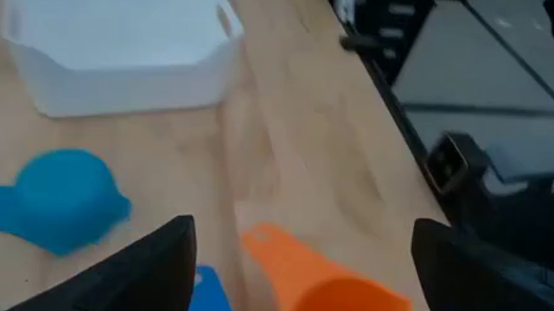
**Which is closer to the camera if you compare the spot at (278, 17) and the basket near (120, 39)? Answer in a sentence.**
Of the basket near (120, 39) and the spot at (278, 17), the one nearer the lens is the basket near (120, 39).

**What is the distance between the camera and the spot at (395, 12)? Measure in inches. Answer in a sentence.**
The camera is separated from the spot at (395, 12) by 28.7 inches.

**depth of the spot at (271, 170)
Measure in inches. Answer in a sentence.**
In this image, the depth of the spot at (271, 170) is roughly 14.5 inches.

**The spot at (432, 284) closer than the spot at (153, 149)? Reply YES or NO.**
YES

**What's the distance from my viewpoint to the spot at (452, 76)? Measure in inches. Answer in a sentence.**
Judging by eye, the spot at (452, 76) is 90.0 inches from the camera.

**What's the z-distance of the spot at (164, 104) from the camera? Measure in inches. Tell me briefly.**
The camera depth at the spot at (164, 104) is 15.3 inches.

